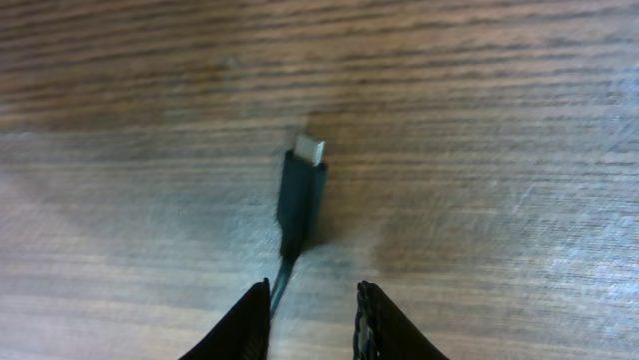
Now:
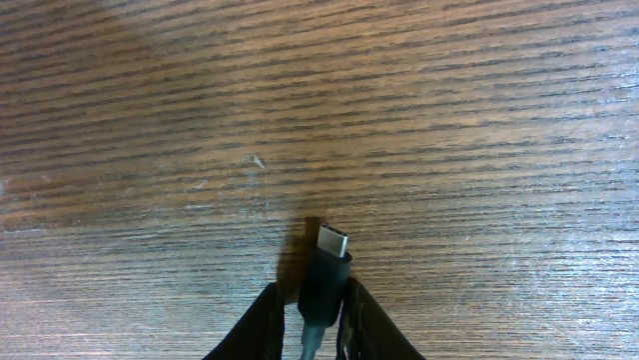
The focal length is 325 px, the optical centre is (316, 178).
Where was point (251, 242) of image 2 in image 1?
[228, 152]
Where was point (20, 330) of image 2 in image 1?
[24, 233]
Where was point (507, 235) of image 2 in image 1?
[492, 152]
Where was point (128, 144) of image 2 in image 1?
[104, 43]
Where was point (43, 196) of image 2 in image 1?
[28, 99]
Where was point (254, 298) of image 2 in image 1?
[233, 210]
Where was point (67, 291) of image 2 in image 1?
[61, 197]
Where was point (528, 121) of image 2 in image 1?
[526, 18]
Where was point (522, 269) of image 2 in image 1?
[505, 190]
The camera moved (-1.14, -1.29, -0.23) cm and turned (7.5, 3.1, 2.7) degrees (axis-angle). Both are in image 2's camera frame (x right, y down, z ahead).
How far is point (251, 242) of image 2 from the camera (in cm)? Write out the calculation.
Same point in image 1: (228, 152)
Lens distortion: small
Corrected for the turn = (228, 152) rotated by (-7.5, -3.1, -2.7) degrees = (209, 199)
Shift in y = 199 - 242 = -43 px
Pixels from centre = 199 - 178 = 21 px
Depth = (focal length * move down - pixels from centre * move ahead) / shift = (325 * (-1.29) - 21 * (-0.23)) / (-43) = (-419.25 - (-4.83)) / (-43) = -414.42 / (-43) = 9.6 cm
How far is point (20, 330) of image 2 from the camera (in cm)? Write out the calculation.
Same point in image 1: (24, 233)
Lens distortion: small
Corrected for the turn = (24, 233) rotated by (-7.5, -3.1, -2.7) degrees = (-17, 298)
Shift in x = -17 - 20 = -37 px
Pixels from centre = -17 - 316 = -333 px
Depth = (focal length * move right - pixels from centre * move ahead) / shift = (325 * (-1.14) - (-333) * (-0.23)) / (-37) = (-370.5 - 76.59) / (-37) = -447.09 / (-37) = 12.1 cm
